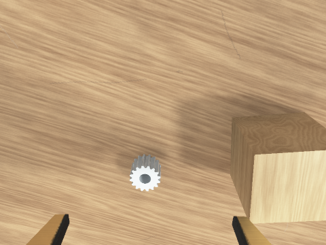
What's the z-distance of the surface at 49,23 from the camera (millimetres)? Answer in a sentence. The camera is separated from the surface at 49,23 by 138 millimeters.
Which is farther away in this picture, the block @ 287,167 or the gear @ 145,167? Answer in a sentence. Ranking the block @ 287,167 and the gear @ 145,167 by depth, the farther comes out as the gear.
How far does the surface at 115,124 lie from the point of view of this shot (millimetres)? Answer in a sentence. Looking through the camera, the surface at 115,124 is about 164 millimeters away.
